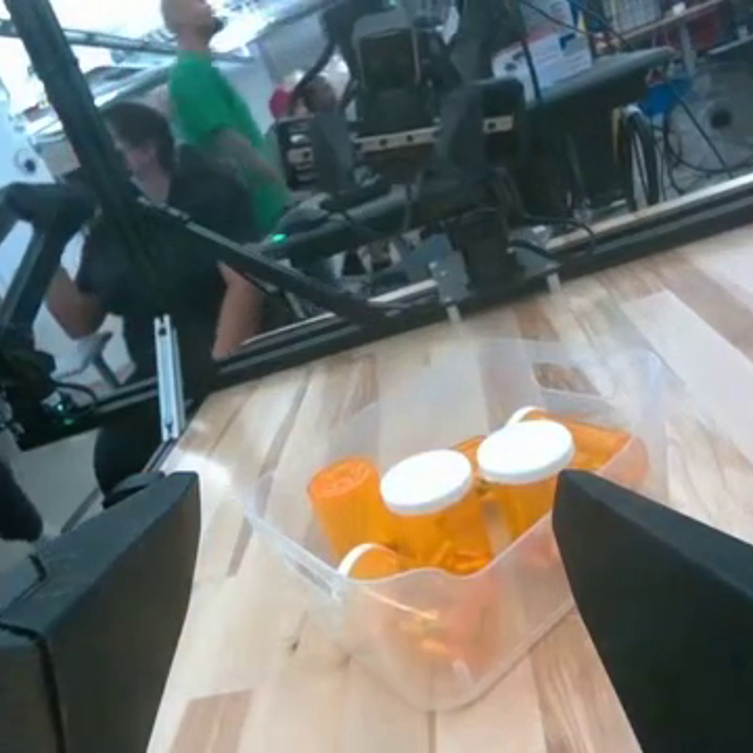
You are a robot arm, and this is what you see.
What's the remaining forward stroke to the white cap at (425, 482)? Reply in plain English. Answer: The forward offset of the white cap at (425, 482) from the gripper's fingertips along the tool axis is 18.7 centimetres.
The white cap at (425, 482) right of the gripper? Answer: Yep
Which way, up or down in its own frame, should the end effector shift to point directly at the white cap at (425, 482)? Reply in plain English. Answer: In the gripper's own frame, pointing straight at the white cap at (425, 482) requires the gripper to move down.
